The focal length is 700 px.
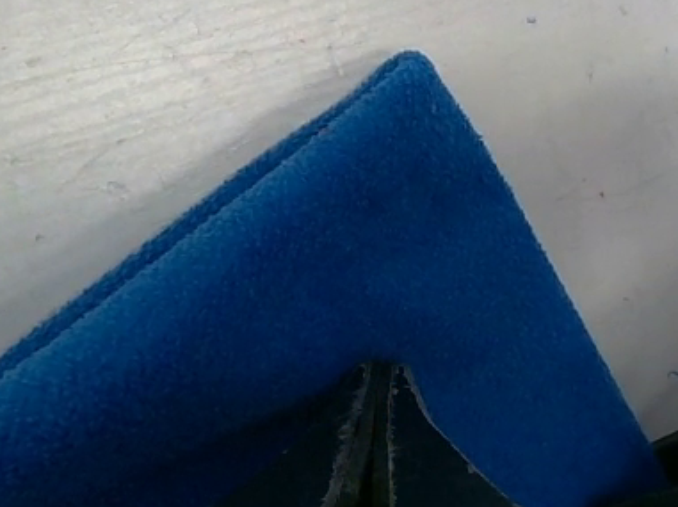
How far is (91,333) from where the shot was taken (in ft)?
0.400

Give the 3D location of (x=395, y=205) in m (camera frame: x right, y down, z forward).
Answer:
(0.012, -0.010, 0.148)

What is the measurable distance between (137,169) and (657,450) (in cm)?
14.3

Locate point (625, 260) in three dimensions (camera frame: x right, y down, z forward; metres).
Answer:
(0.078, 0.002, 0.182)

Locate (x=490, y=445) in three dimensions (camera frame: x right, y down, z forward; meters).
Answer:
(0.035, 0.045, 0.158)

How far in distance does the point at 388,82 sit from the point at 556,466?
9.9cm

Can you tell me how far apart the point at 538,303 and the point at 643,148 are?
0.058m

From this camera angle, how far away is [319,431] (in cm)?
10.4

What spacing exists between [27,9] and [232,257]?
0.183 feet

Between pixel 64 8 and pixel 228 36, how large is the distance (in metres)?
0.029

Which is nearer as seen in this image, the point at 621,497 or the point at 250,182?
the point at 250,182

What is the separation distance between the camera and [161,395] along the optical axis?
12.6 cm

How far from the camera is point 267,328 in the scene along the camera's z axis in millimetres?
137

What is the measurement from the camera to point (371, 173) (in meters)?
0.145

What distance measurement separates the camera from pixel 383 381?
131mm

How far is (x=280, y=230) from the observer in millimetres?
137

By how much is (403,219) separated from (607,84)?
0.073 m

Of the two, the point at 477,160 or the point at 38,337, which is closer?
the point at 38,337

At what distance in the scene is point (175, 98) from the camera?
0.138 meters

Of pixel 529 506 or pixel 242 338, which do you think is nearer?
pixel 242 338

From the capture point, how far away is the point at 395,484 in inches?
3.26
